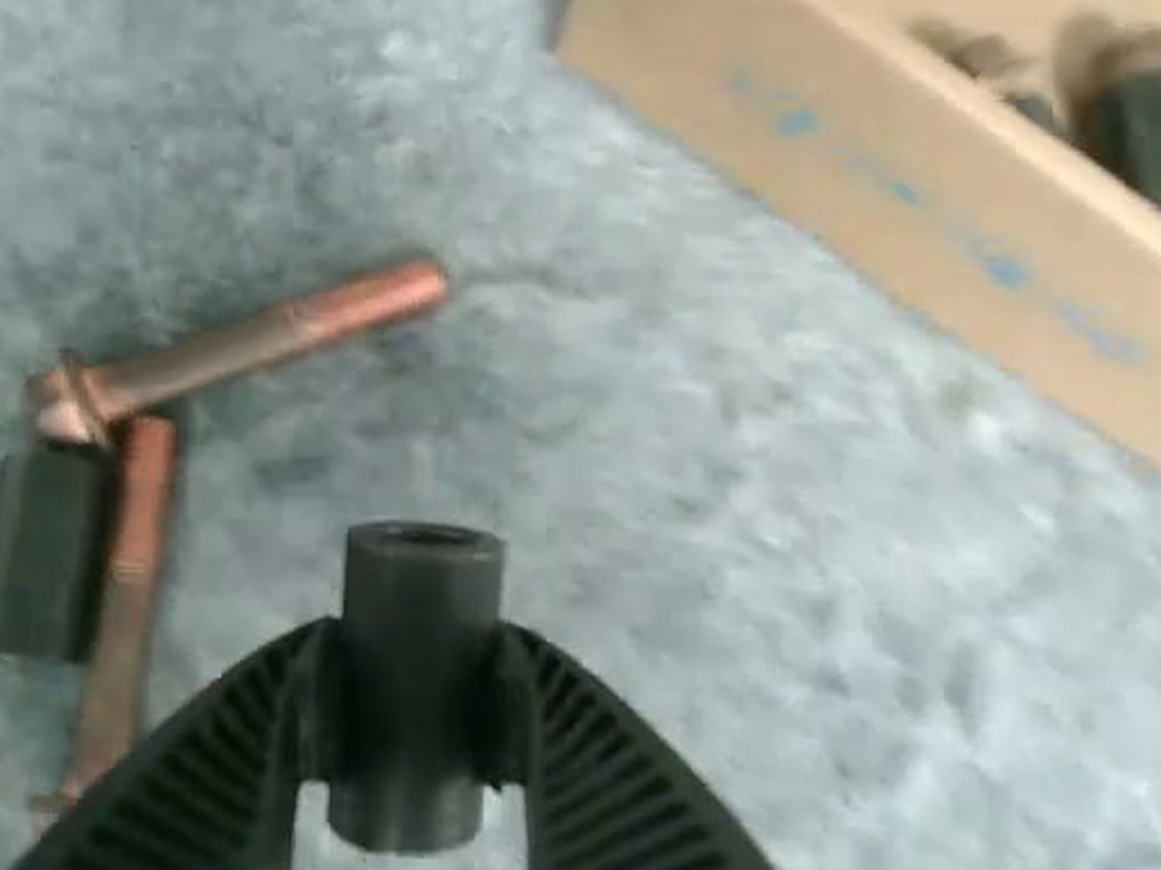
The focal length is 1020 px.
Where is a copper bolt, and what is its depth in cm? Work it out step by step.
Position in the image: (80, 398)
Endpoints: (37, 411), (432, 306)
Span in pixels = sqrt((432 - 37)^2 + (411 - 306)^2) = 409 px
Actual span: about 7.0 cm
Distance from the camera = focal length * actual span / span in pixels = 1020 * 7.0 / 409 = 17.5 cm
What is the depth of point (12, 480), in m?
0.164
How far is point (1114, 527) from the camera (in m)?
0.197
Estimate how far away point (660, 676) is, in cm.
18.3
